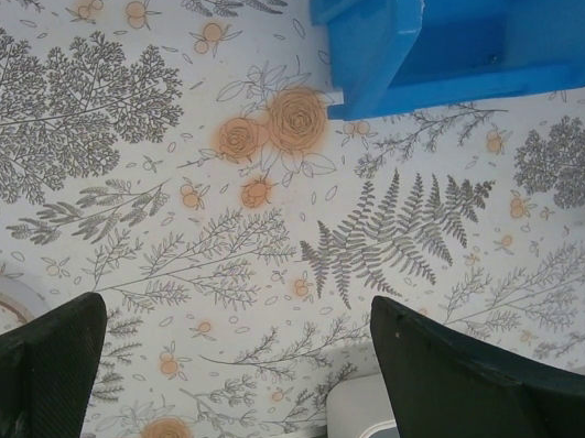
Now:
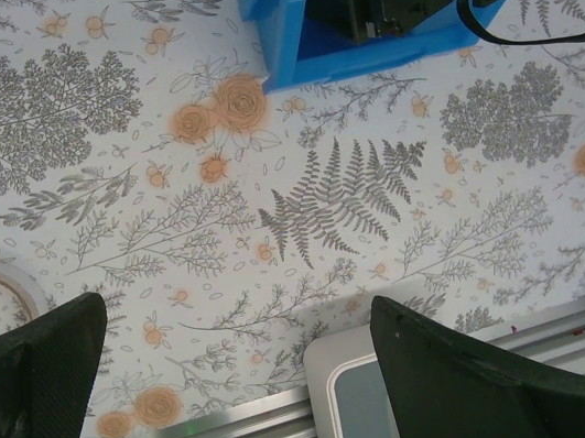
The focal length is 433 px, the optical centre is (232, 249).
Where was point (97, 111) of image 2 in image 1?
[130, 116]
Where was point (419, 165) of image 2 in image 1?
[482, 207]
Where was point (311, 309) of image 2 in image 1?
[341, 350]
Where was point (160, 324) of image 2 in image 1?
[178, 354]
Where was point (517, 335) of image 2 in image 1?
hidden
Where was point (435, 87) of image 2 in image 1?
[516, 121]
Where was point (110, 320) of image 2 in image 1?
[124, 347]
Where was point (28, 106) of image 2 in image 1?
[49, 102]
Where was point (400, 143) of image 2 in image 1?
[466, 181]
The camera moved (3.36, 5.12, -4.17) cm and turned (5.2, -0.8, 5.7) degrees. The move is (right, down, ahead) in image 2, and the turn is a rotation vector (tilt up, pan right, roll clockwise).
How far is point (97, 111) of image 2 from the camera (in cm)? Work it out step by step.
Same point in image 1: (130, 116)
Lens distortion: small
Without the rotation = (130, 116) rotated by (-5.2, 0.8, -5.7) degrees = (128, 168)
Disparity in y = 168 - 111 = 57 px
Pixels from centre = 168 - 249 = -81 px
Depth = (focal length * move down - pixels from centre * move ahead) / disparity = (433 * 5.12 - (-81) * (-4.17)) / 57 = (2216.96 - 337.77) / 57 = 1879.19 / 57 = 33.0 cm
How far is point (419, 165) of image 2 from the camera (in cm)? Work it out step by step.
Same point in image 1: (482, 207)
Lens distortion: small
Without the rotation = (482, 207) rotated by (-5.2, 0.8, -5.7) degrees = (485, 221)
Disparity in x = 485 - 419 = 66 px
Pixels from centre = 485 - 232 = 253 px
Depth = (focal length * move right - pixels from centre * move ahead) / disparity = (433 * 3.36 - 253 * (-4.17)) / 66 = (1454.88 - (-1055.01)) / 66 = 2509.89 / 66 = 38.0 cm
